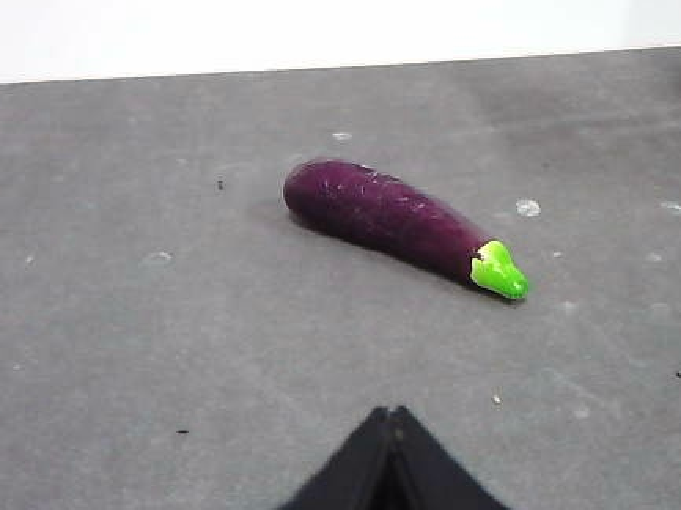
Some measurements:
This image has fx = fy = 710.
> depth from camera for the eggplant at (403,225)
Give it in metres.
0.387
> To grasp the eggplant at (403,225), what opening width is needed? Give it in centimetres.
3.9
